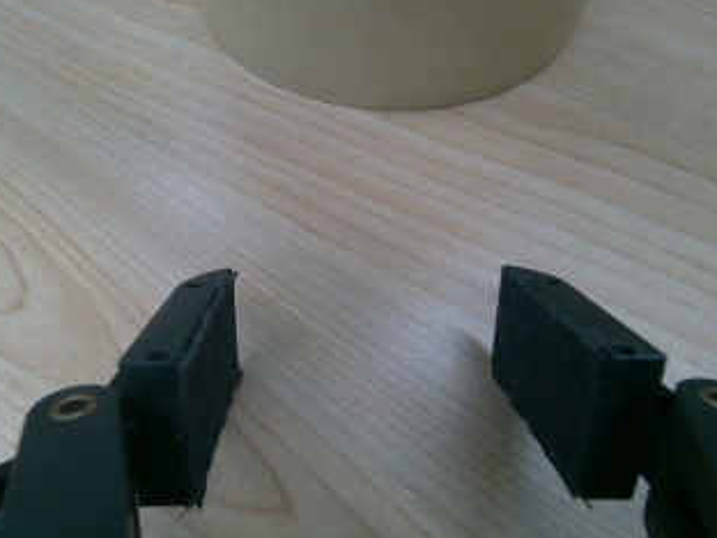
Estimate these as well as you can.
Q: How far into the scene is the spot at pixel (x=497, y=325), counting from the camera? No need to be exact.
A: The camera is 10 cm from the spot at pixel (x=497, y=325).
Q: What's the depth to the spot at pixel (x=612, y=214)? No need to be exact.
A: It's about 13 cm away.
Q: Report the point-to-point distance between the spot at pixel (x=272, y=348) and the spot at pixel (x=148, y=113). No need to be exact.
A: roughly 8 cm
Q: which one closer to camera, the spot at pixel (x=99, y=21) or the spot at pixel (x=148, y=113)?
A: The spot at pixel (x=148, y=113) is nearer.
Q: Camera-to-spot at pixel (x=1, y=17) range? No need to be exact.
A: 16 cm or so.
